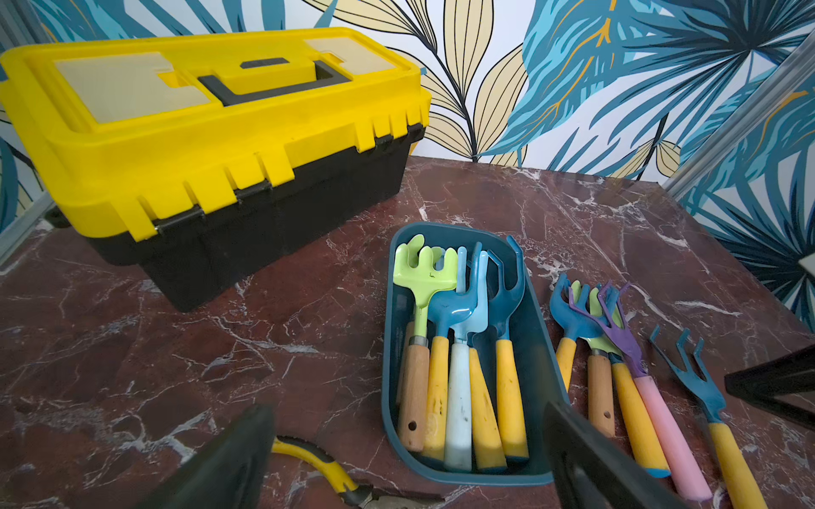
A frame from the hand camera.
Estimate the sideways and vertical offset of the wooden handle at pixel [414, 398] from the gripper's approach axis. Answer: Right: 0.6 centimetres, then down: 12.6 centimetres.
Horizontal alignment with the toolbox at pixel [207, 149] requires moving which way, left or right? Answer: Left.
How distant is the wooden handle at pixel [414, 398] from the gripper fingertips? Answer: 16.3 centimetres.
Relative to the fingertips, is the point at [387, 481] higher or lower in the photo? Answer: Lower.
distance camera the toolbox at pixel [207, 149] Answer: 20.9 centimetres.
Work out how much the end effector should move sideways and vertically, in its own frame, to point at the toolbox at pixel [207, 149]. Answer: Left: 14.6 centimetres, then up: 5.8 centimetres.
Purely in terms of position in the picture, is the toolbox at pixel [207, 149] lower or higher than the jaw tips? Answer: Higher.
